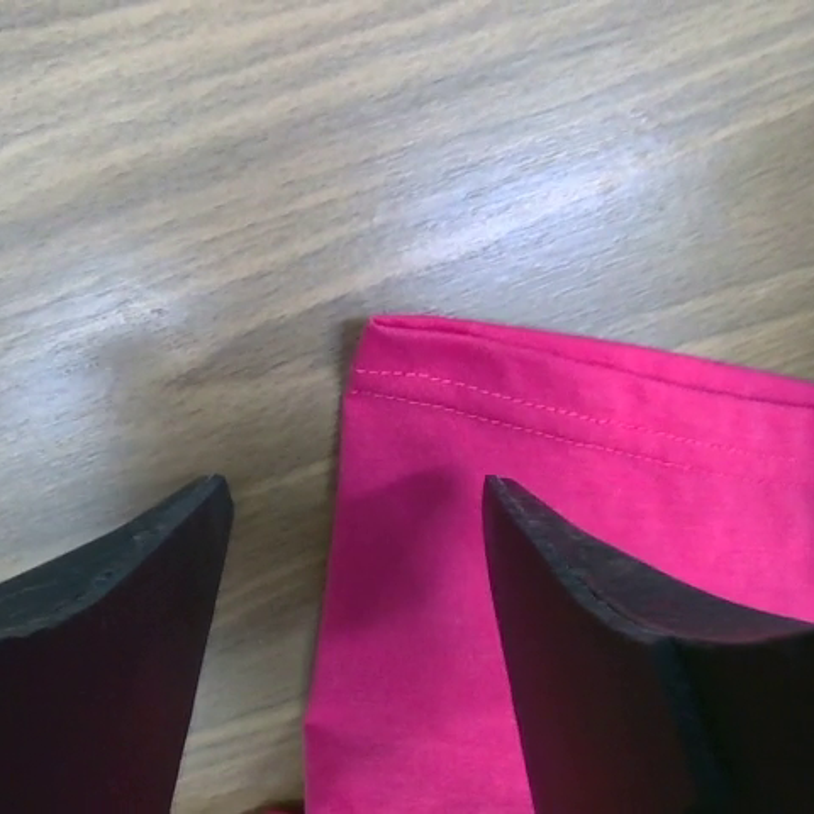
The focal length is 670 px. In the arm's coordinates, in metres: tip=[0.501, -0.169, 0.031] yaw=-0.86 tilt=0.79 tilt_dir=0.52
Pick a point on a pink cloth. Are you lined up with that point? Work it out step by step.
Pink cloth: at (777, 479)
Going straight down, the gripper lands at: (350, 481)
Gap right in the image ≈ 0.117 m
Gap up in the image ≈ -0.005 m
Image right, in the arm's axes = (cos(yaw), sin(yaw)) = (cos(-0.86), sin(-0.86)) = (0.652, -0.758)
Image up, in the arm's axes = (-sin(yaw), cos(yaw)) = (0.758, 0.652)
Move = gap right · image right + gap up · image up = 0.117 · (0.652, -0.758) + (-0.005) · (0.758, 0.652) = (0.072, -0.092) m
Target = tip + move = (0.501, -0.169) + (0.072, -0.092) = (0.573, -0.261) m
Distance to move = √(0.072² + (-0.092)²) = 0.117 m
Lined up (within 0.02 m)? 0.117 ≥ 0.02, so no
